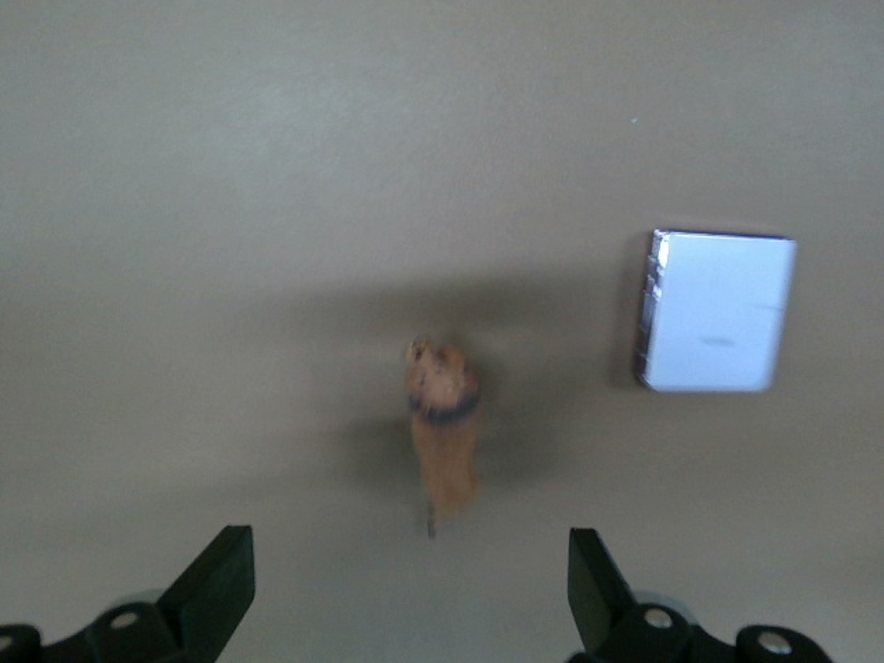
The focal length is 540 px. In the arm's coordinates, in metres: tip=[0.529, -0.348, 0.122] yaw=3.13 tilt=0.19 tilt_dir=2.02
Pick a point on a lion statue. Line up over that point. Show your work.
Lion statue: pixel (445, 437)
Spot straight below the gripper: (406, 395)
Error right in the image ≈ 0.017 m
Error up in the image ≈ -0.002 m
Image right, in the arm's axes = (cos(yaw), sin(yaw)) = (cos(3.13), sin(3.13)) = (-1.000, 0.012)
Image up, in the arm's axes = (-sin(yaw), cos(yaw)) = (-0.012, -1.000)
Move = error right × image right + error up × image up = 0.017 × (-1.000, 0.012) + (-0.002) × (-0.012, -1.000) = (-0.017, 0.002) m
Goal = tip + move = (0.529, -0.348) + (-0.017, 0.002) = (0.512, -0.346) m
Length of the move = √((-0.017)² + 0.002²) = 0.017 m
Lined up before moving (within 0.02 m)? 0.017 < 0.02, so yes
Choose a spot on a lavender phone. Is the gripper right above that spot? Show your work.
Lavender phone: pixel (716, 312)
Spot straight below the gripper: (406, 395)
Error right in the image ≈ 0.159 m
Error up in the image ≈ 0.043 m
Image right, in the arm's axes = (cos(yaw), sin(yaw)) = (cos(3.13), sin(3.13)) = (-1.000, 0.012)
Image up, in the arm's axes = (-sin(yaw), cos(yaw)) = (-0.012, -1.000)
Move = error right × image right + error up × image up = 0.159 × (-1.000, 0.012) + 0.043 × (-0.012, -1.000) = (-0.160, -0.041) m
Goal = tip + move = (0.529, -0.348) + (-0.160, -0.041) = (0.369, -0.389) m
Length of the move = √((-0.160)² + (-0.041)²) = 0.165 m
Lined up (within 0.02 m)? 0.165 ≥ 0.02, so no
